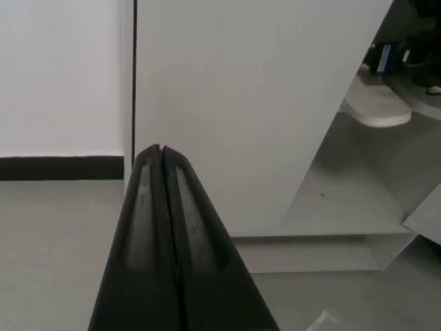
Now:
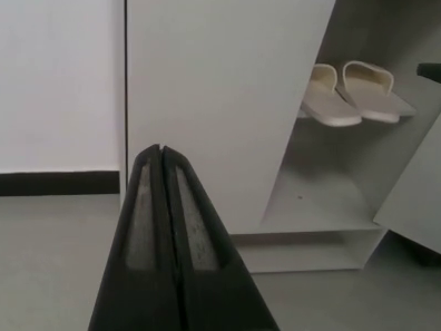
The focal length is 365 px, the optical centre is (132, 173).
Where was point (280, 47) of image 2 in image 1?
[327, 35]
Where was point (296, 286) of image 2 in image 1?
[312, 288]
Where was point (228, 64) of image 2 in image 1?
[261, 55]
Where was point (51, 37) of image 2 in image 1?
[47, 7]
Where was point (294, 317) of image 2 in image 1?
[308, 321]
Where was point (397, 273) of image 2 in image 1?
[420, 275]
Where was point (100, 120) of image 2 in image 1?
[104, 102]
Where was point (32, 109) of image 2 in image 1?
[27, 89]
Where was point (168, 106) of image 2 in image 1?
[185, 103]
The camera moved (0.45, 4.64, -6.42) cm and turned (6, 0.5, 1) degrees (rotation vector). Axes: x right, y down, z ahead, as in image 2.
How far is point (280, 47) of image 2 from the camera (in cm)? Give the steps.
In image 1: (327, 35)
Lens distortion: small
Without the rotation = (327, 35) rotated by (-6, -0.5, -1) degrees = (315, 74)
Parallax in x = 315 - 280 = 35 px
Pixels from centre = 315 - 132 = 183 px
Depth = (focal length * move right - pixels from centre * move ahead) / parallax = (365 * 0.45 - 183 * (-6.42)) / 35 = (164.25 - (-1174.86)) / 35 = 1339.11 / 35 = 38.3 cm
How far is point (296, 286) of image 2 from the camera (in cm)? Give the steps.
In image 1: (312, 288)
Lens distortion: small
Without the rotation = (312, 288) rotated by (-6, -0.5, -1) degrees = (317, 328)
Parallax in y = 328 - 286 = 42 px
Pixels from centre = 328 - 173 = 155 px
Depth = (focal length * move down - pixels from centre * move ahead) / parallax = (365 * 4.64 - 155 * (-6.42)) / 42 = (1693.6 - (-995.1)) / 42 = 2688.7 / 42 = 64.0 cm
